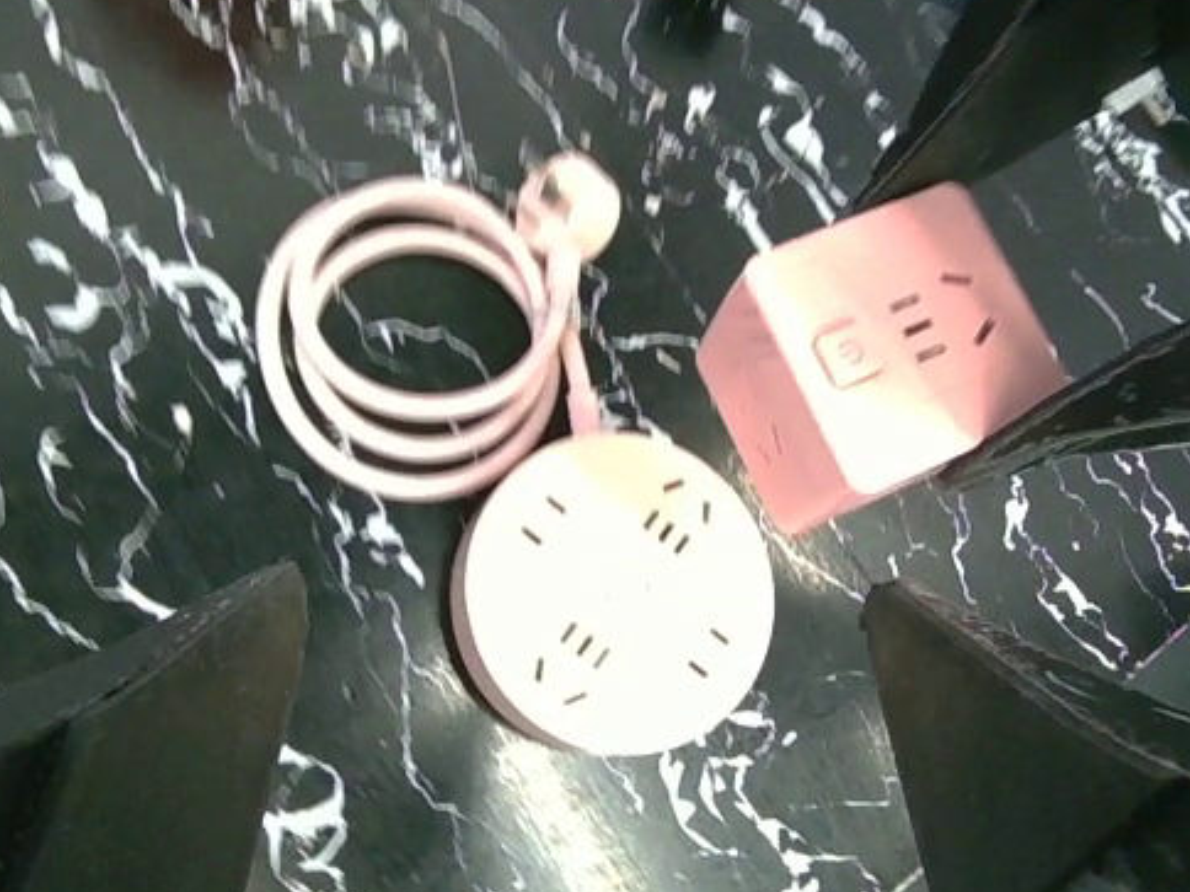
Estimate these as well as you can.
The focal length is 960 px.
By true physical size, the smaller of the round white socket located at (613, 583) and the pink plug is the pink plug.
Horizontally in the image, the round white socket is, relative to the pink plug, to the left.
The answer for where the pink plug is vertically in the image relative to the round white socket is up.
